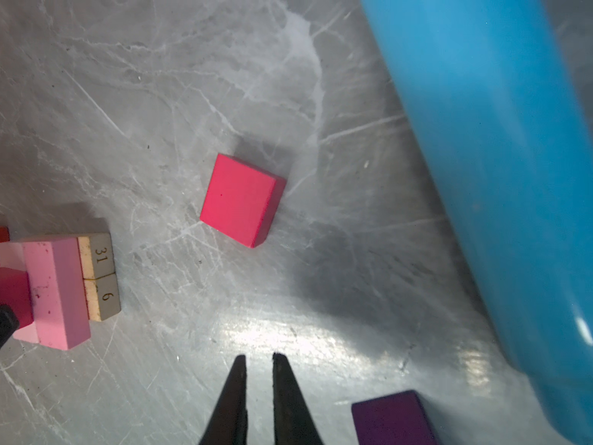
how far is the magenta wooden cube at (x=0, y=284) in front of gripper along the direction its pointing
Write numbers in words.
five centimetres

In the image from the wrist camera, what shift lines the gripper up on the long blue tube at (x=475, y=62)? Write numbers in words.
right: five centimetres, up: nine centimetres

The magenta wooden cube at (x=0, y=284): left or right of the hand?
left

